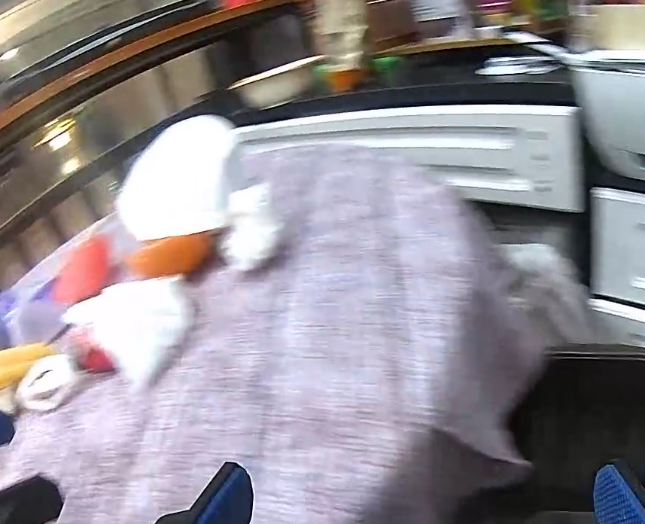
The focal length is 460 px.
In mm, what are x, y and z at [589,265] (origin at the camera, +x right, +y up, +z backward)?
(379, 6, -587)

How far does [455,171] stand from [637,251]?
11.29 inches

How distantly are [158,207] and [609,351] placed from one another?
1.407ft

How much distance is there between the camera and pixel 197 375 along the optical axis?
0.271 meters

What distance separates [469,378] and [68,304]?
1.294 feet

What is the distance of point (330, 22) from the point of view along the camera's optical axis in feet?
2.496

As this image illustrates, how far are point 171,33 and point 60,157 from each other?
26.69 inches

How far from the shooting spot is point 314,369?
0.238m

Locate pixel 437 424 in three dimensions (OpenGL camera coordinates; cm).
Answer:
(5.0, -7.1, -19.0)

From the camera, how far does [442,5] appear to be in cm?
74.3

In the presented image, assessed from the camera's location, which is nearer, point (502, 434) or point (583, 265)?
point (502, 434)

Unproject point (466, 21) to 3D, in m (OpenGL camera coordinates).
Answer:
(0.230, 0.447, -0.733)

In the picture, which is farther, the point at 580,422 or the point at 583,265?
the point at 583,265

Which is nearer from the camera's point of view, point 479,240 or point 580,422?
point 479,240

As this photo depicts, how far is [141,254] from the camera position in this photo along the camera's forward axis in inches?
14.27

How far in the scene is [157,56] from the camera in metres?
1.004

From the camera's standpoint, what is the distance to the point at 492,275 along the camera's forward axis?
0.300 metres

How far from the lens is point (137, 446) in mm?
235

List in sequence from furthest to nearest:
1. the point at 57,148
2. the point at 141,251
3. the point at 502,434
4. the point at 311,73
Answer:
the point at 57,148 > the point at 311,73 > the point at 141,251 > the point at 502,434

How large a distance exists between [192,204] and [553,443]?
1.475ft

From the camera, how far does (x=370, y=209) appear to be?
389 millimetres

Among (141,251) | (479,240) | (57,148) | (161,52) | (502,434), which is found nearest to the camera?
(502,434)

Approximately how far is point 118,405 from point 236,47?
4.756 feet
